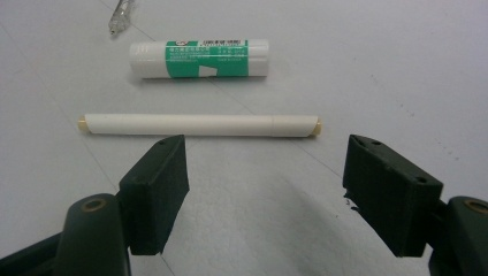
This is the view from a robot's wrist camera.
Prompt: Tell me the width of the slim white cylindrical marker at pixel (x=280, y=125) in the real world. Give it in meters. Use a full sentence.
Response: The real-world width of the slim white cylindrical marker at pixel (x=280, y=125) is close to 0.012m.

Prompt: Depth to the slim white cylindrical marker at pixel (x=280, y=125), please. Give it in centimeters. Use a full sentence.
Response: Looking through the camera, the slim white cylindrical marker at pixel (x=280, y=125) is about 14.9cm away.

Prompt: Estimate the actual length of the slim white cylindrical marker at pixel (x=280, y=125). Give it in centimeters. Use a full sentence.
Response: Based on the photo, the length of the slim white cylindrical marker at pixel (x=280, y=125) is estimated at 14.9cm.

